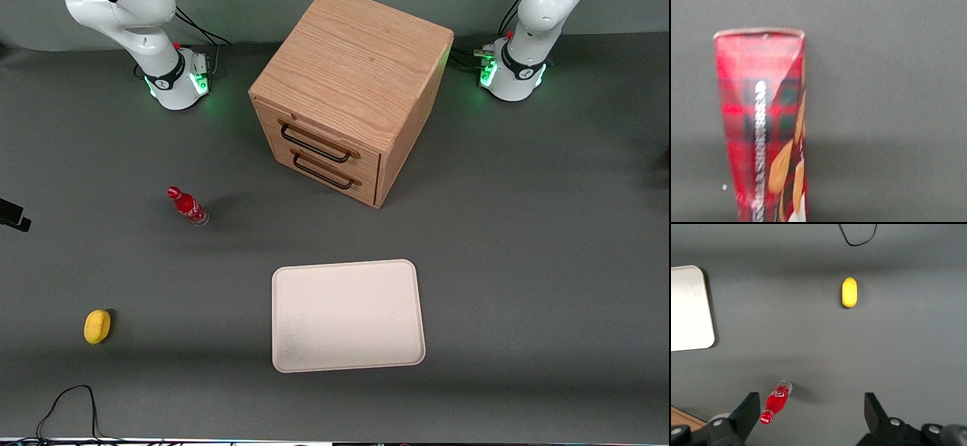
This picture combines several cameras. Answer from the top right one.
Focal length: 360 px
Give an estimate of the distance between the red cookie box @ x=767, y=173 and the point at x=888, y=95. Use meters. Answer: ~0.141 m.
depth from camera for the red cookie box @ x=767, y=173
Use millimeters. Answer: ~175 mm.
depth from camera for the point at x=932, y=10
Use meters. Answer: ~0.274 m.
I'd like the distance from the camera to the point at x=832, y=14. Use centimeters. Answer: ~26.8 cm.
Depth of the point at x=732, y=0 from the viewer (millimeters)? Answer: ~258 mm.
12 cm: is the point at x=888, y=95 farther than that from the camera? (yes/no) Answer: Yes.
